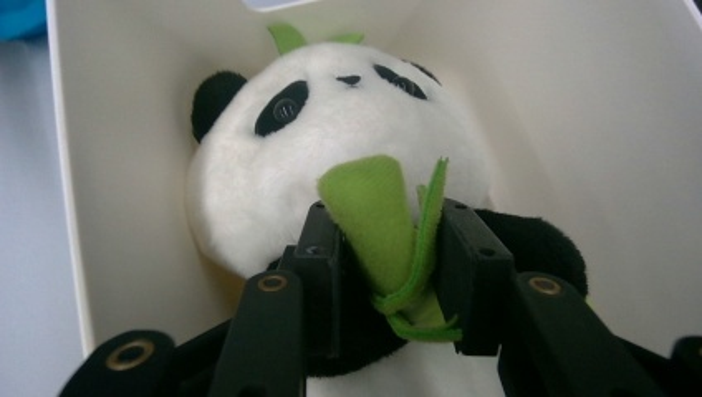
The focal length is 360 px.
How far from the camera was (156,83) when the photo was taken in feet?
0.463

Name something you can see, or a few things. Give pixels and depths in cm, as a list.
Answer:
- white bin (70, 169): 8.9 cm
- plush panda (331, 149): 11.3 cm

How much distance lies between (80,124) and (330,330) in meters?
0.086

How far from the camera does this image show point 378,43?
21.3 centimetres

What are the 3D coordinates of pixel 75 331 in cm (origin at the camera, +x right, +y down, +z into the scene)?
(-16.7, 8.0, 21.7)

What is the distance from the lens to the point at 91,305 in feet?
0.280

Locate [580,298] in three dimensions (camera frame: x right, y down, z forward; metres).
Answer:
(0.043, 0.018, 0.066)

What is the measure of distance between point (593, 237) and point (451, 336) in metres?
0.124

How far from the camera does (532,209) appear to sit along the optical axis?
20.3 centimetres

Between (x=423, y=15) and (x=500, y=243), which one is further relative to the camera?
(x=423, y=15)

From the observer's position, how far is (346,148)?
4.48 inches

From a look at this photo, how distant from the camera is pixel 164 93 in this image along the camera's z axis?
14.6 cm

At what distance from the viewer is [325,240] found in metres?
0.083

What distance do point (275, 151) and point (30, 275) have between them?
0.694 ft

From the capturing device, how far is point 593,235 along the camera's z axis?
165 millimetres

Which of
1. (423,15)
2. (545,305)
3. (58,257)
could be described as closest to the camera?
(545,305)

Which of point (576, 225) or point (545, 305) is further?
point (576, 225)
